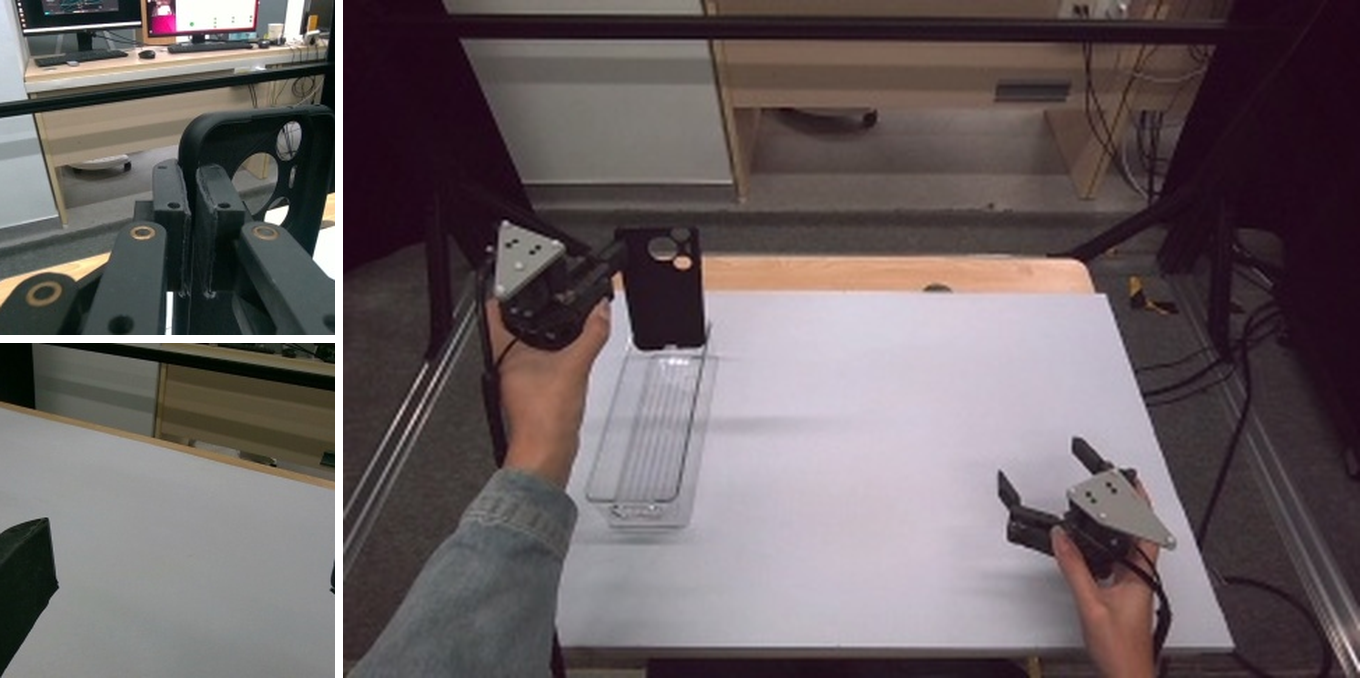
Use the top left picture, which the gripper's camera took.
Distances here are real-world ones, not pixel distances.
How far is pixel (136,177) away from pixel (136,116)? 0.59 metres
How far is the desk seen at (138,66) away from pixel (84,209)? 0.82 metres
How far is pixel (162,129) away from pixel (115,143)? 0.24 metres
How far is pixel (105,41) away from pixel (52,26)? 0.47 metres
How far does the camera sit from pixel (105,41)? 1.89 metres
Is pixel (136,177) nearer to the camera than the desk seen at (138,66), or the other way round? the desk seen at (138,66)
depth of pixel (136,116) 1.42 metres
